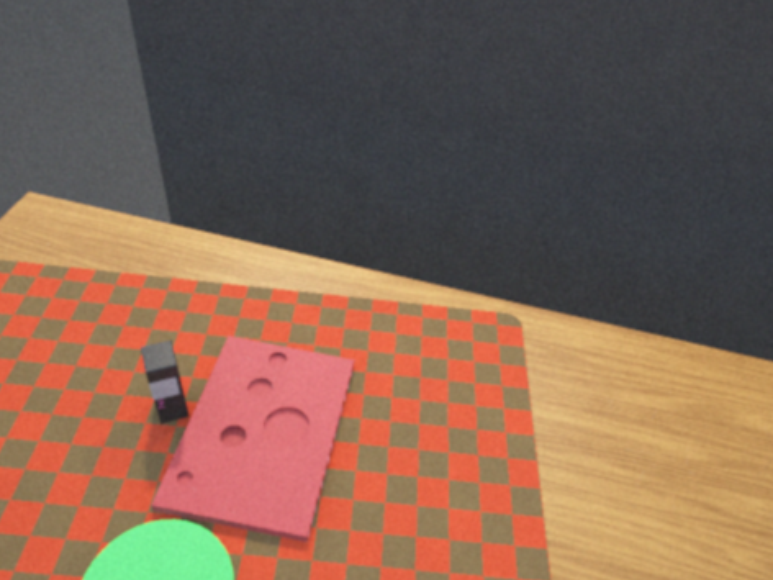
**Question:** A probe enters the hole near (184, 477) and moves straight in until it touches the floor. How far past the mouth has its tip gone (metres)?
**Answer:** Around 0.004 m.

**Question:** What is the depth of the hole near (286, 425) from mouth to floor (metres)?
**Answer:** Around 0.004 m.

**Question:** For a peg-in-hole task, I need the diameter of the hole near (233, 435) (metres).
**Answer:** Around 0.021 m.

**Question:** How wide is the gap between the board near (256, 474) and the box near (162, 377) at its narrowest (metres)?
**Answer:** Around 0.004 m.

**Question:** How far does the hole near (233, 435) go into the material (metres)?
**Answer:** Around 0.007 m.

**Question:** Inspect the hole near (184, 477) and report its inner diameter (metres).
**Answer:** Around 0.012 m.

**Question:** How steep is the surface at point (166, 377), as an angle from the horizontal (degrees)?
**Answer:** Around 89 deg.

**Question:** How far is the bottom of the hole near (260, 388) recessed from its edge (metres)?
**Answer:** Around 0.005 m.

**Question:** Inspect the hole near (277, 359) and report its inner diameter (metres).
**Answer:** Around 0.017 m.

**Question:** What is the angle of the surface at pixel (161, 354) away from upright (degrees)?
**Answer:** Around 90 deg.

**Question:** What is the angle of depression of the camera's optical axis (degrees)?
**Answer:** Around 45 deg.

